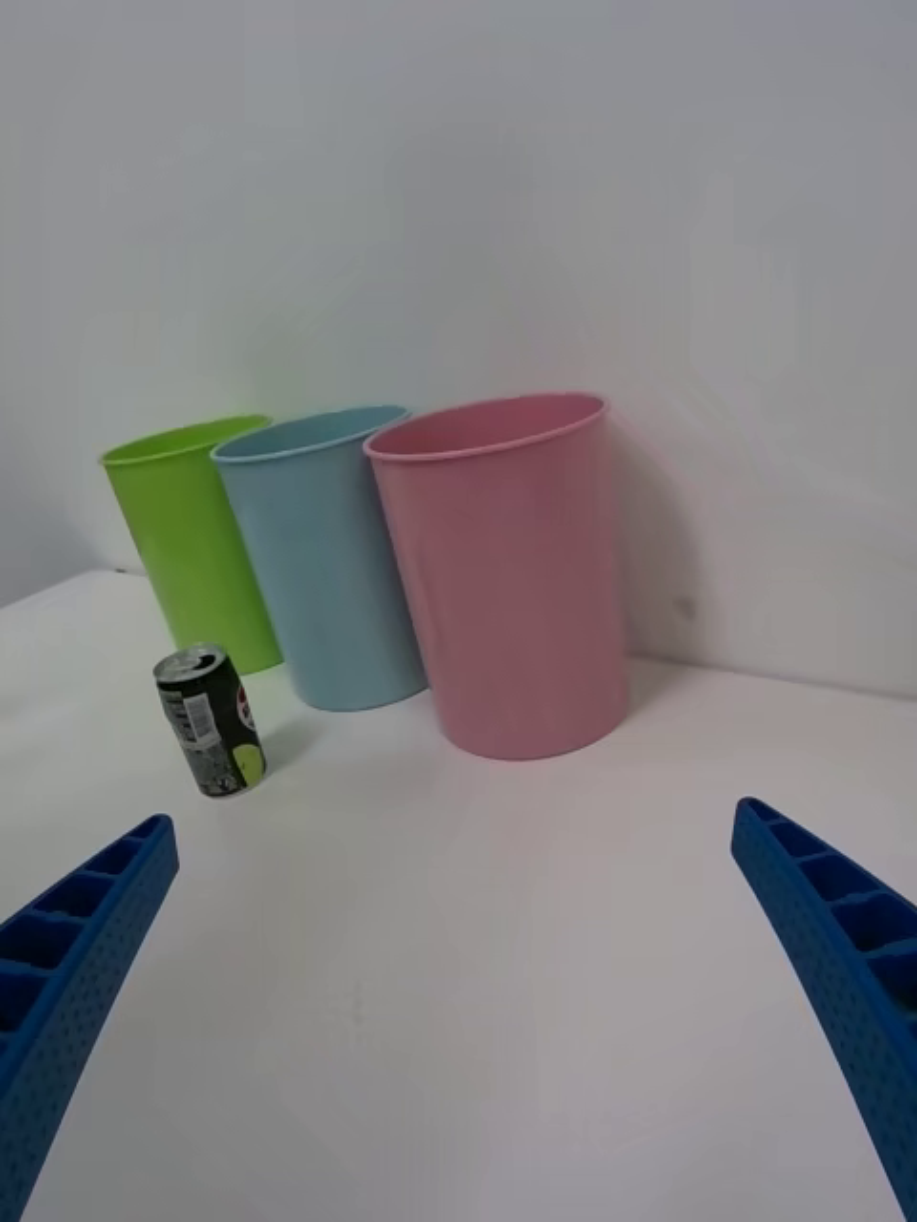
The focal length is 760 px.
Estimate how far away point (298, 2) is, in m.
0.550
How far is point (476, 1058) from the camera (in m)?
0.333
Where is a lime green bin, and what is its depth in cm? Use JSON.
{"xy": [190, 535], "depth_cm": 66.9}
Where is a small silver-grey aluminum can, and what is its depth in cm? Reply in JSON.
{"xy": [209, 718], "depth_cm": 52.3}
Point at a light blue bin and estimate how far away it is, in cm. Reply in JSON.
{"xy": [327, 554], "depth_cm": 56.9}
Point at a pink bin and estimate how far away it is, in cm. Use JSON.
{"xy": [511, 573], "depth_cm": 46.4}
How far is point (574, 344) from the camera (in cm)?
53.9
